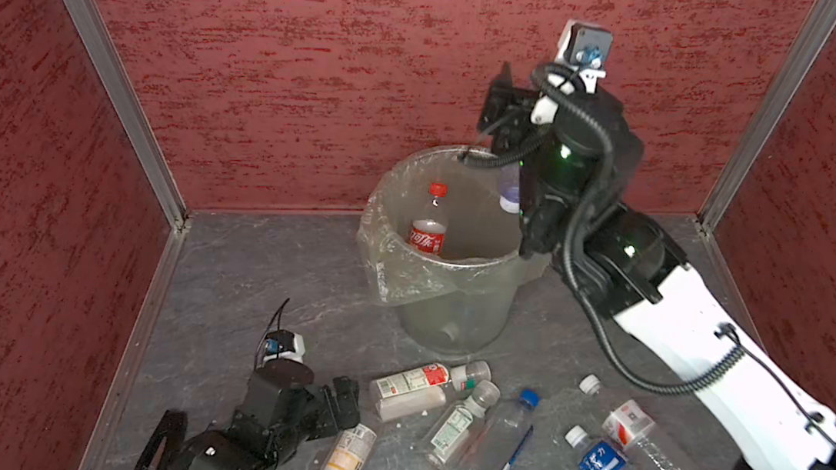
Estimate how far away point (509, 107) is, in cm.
51.6
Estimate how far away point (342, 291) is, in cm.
110.5
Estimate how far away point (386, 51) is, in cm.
96.0
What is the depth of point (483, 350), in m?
1.024
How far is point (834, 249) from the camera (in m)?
0.896
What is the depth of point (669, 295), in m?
0.446
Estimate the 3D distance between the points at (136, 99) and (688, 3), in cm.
98.6
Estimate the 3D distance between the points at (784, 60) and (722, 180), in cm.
27.2
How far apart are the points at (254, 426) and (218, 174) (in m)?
0.753
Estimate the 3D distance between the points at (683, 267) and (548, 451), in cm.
53.6
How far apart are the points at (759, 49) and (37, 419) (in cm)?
131.4
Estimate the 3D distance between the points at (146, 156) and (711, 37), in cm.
107.8
